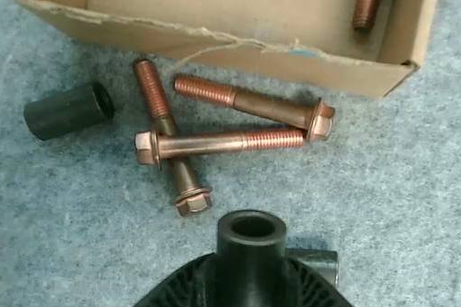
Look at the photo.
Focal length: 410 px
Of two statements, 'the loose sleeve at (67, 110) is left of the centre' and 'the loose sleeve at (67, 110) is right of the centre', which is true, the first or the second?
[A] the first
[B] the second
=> [A]
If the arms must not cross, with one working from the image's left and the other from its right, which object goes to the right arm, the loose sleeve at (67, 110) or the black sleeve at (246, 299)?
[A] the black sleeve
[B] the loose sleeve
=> [A]
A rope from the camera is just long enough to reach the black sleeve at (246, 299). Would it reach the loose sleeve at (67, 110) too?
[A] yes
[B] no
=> [B]
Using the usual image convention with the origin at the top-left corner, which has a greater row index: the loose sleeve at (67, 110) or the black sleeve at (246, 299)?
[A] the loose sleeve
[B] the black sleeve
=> [B]
